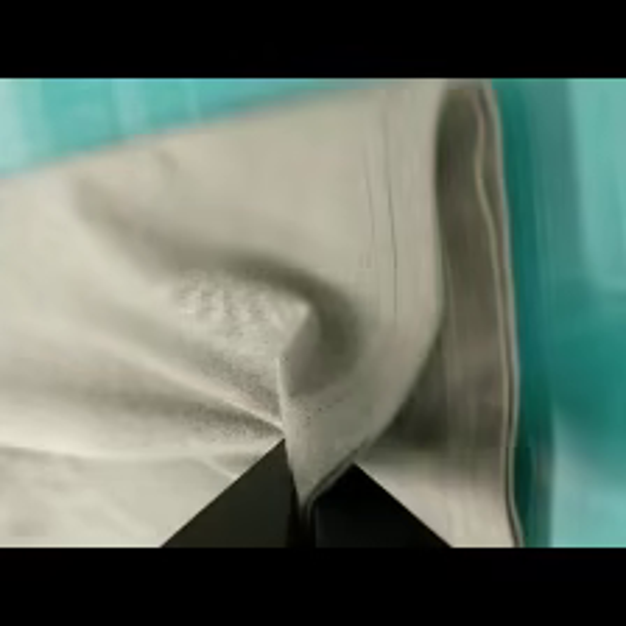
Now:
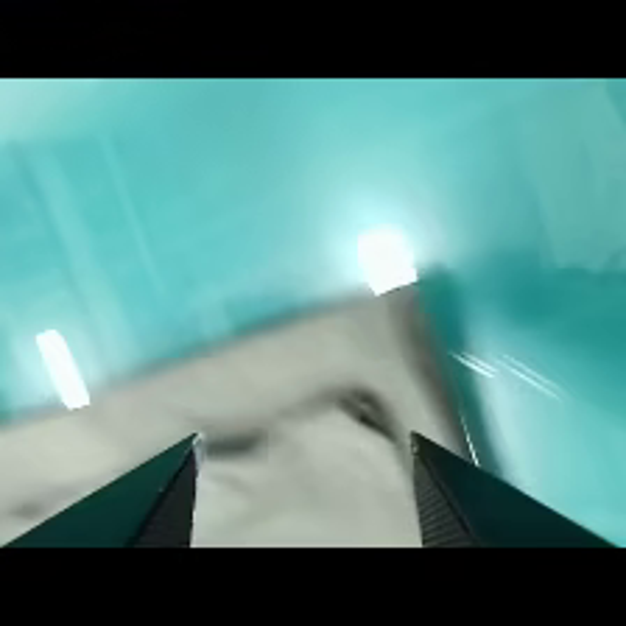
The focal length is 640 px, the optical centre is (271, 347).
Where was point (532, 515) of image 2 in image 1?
on the gripper
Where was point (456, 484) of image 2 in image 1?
on the gripper
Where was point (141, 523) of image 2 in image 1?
on the gripper
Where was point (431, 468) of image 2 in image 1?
on the gripper
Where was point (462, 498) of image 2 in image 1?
on the gripper
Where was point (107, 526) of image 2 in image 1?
on the gripper
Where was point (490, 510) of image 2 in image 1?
on the gripper
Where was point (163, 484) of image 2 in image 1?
on the gripper
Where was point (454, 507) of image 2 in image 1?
on the gripper
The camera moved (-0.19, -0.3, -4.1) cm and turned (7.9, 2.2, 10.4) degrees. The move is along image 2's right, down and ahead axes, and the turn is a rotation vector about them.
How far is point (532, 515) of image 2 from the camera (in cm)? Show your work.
Match in image 1: it moves with the camera, so can't triangulate
Estimated depth ≈ 13.7 cm
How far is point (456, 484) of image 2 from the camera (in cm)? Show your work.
Match in image 1: it moves with the camera, so can't triangulate
Estimated depth ≈ 15.5 cm
